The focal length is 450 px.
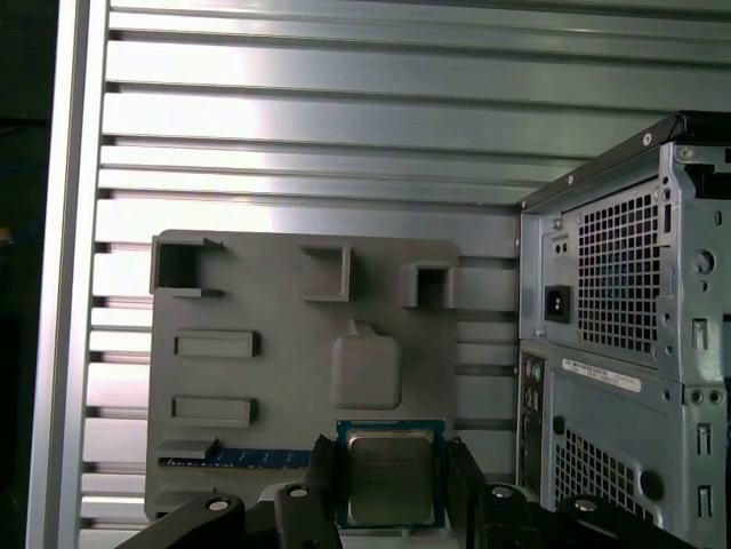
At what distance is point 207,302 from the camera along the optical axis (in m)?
0.323

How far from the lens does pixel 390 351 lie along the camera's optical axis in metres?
0.186

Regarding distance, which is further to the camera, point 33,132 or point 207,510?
point 33,132

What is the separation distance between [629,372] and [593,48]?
10.72 inches

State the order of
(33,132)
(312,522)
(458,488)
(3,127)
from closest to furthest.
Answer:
(312,522) < (458,488) < (3,127) < (33,132)

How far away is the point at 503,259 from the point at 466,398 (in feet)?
0.351

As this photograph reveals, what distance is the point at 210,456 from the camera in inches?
11.96

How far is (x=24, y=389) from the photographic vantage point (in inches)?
44.99

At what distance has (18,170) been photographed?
1.167 meters

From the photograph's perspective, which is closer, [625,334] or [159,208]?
[625,334]

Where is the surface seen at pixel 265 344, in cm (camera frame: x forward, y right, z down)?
(32.3, -7.2, 4.6)

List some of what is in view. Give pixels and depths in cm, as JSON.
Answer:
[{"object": "grey holder plate", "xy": [275, 344], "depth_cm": 32.3}]

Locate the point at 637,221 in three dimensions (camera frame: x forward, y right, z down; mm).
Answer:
(214, 130, -28)

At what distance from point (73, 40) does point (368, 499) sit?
1.252ft

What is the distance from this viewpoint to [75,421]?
32.3 cm

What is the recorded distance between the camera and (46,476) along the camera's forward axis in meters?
0.322

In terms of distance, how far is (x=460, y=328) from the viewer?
0.334 metres
